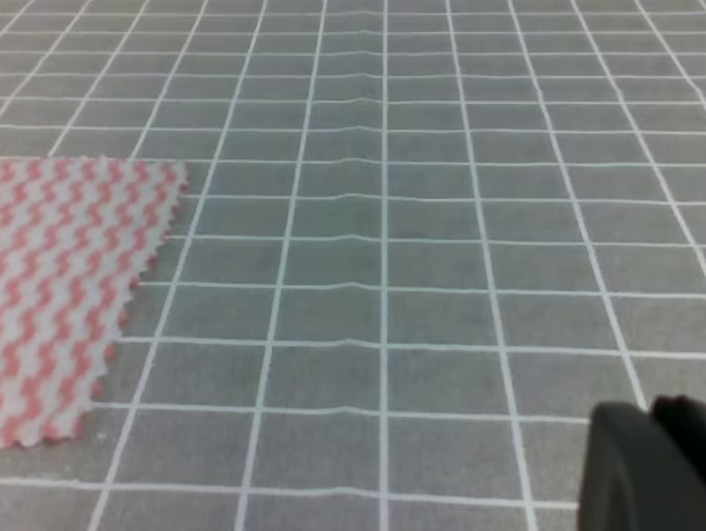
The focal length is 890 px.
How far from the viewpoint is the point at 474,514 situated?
0.992 feet

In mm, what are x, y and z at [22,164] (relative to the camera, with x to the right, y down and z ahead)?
(-188, -57, 499)

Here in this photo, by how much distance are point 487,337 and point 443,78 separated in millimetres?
278

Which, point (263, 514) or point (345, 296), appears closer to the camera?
point (263, 514)

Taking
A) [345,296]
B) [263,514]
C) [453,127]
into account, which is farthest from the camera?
[453,127]

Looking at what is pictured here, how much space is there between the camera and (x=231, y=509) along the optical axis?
0.986 ft

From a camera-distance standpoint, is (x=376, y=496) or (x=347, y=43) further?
(x=347, y=43)

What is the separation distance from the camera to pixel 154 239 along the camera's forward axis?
43.9cm

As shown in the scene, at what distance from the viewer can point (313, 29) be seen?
2.249 ft

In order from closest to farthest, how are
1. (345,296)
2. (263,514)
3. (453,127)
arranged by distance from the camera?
(263,514)
(345,296)
(453,127)

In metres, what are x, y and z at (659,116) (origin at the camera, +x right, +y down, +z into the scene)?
(0.188, -0.091, 0.563)

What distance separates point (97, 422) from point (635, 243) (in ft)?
0.88

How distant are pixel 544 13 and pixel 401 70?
0.542ft

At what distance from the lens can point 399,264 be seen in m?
0.42

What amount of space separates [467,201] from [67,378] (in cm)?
22.8

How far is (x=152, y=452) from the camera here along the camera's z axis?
1.053 ft

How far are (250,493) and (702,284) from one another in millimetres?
234

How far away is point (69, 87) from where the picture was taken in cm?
59.0

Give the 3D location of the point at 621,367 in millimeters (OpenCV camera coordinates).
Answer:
(108, 41, 367)

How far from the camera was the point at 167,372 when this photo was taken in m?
0.36

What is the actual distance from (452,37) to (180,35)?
0.671 ft

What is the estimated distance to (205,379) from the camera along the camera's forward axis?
0.35m
